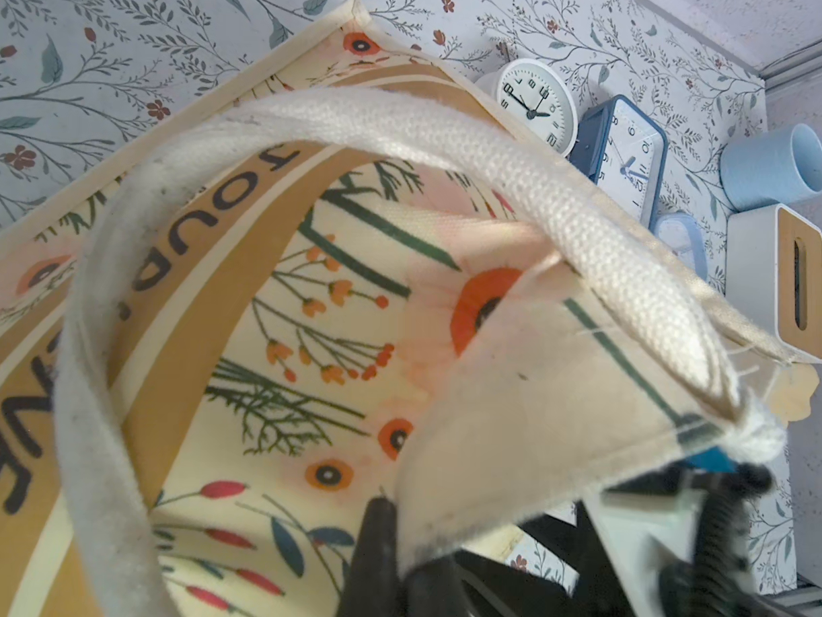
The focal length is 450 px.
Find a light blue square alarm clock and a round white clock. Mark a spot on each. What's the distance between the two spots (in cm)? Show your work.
Light blue square alarm clock: at (619, 154), depth: about 48.6 cm
Round white clock: at (529, 89), depth: about 42.5 cm
Gap across the image: about 12.2 cm
Depth gap = 48.6 - 42.5 = 6.1 cm
Total distance = sqrt(gap across the image^2 + depth gap^2) = sqrt(12.2^2 + 6.1^2) = 13.6 cm
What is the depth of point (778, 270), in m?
0.576
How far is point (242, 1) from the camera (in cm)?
36.4
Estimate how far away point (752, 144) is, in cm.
61.4
